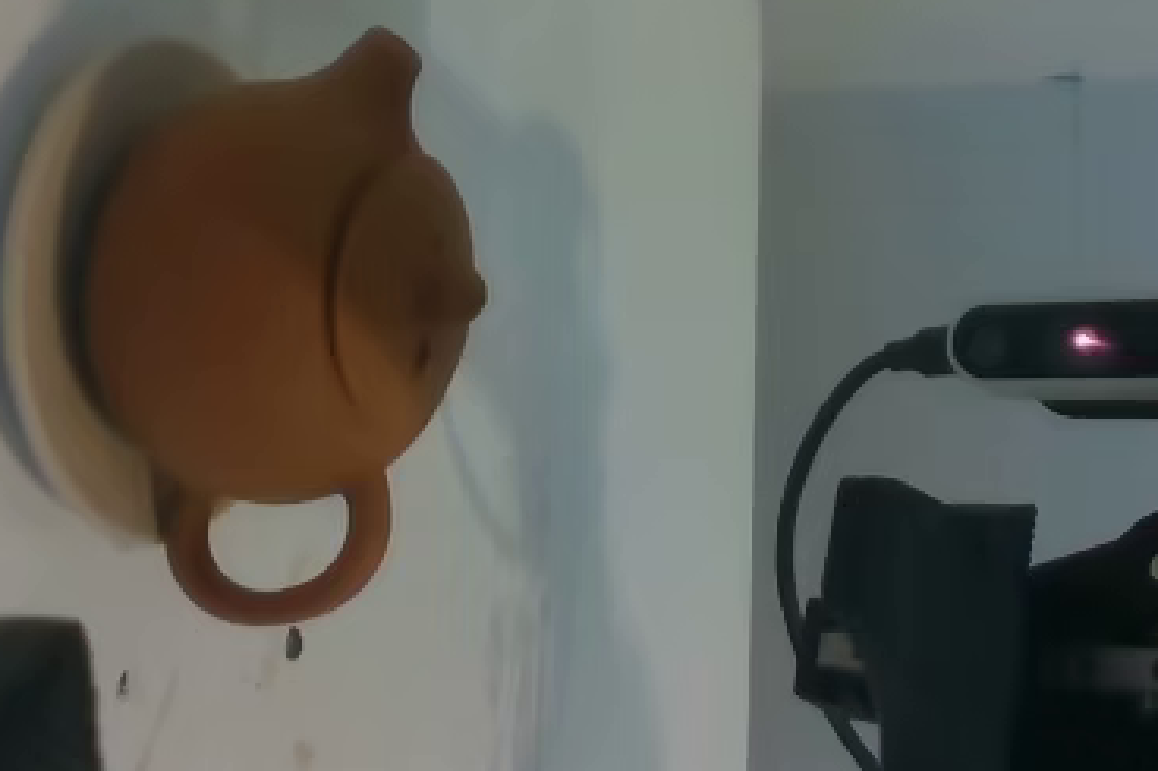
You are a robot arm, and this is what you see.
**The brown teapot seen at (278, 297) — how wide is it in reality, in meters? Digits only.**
0.077

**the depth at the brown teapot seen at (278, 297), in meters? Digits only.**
0.352

